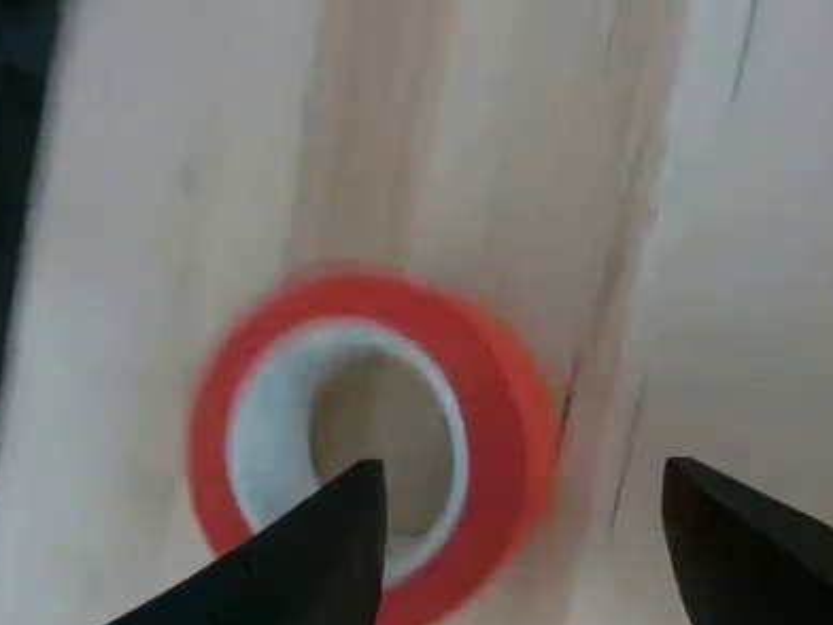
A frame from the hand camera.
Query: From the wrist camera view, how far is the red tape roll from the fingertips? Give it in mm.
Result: 47
